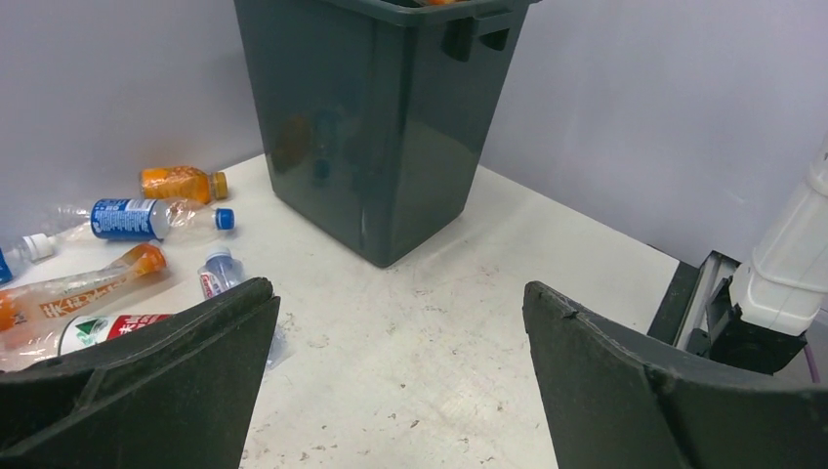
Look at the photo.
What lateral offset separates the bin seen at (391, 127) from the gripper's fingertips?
2.0 cm left or so.
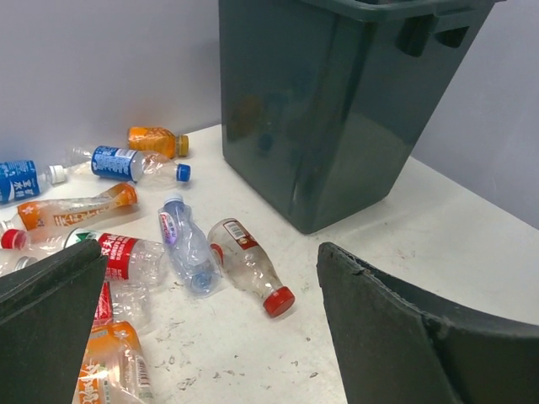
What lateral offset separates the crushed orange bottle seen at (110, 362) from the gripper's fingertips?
10.6 cm left or so.
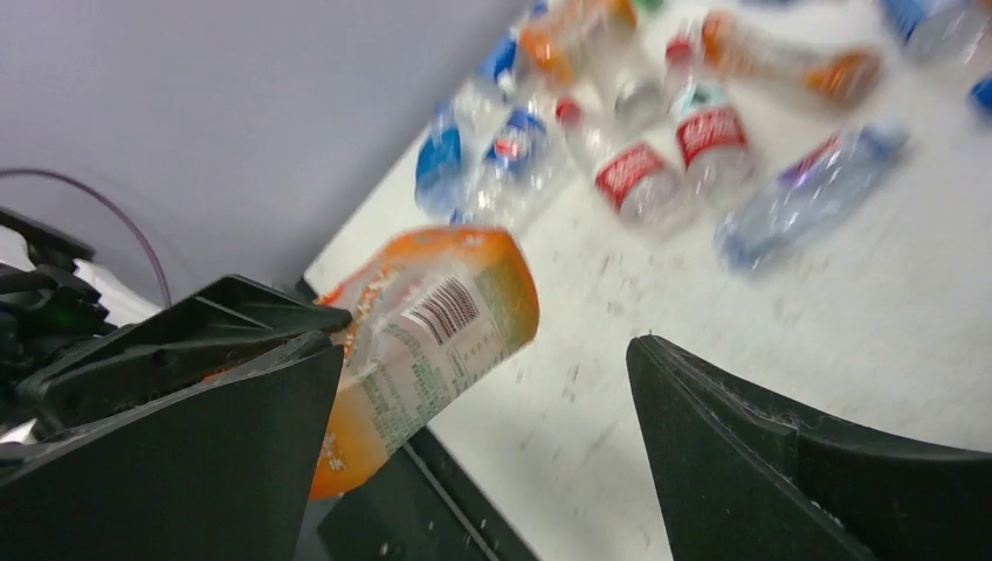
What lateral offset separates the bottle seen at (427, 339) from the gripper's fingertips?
2.3 cm left or so.
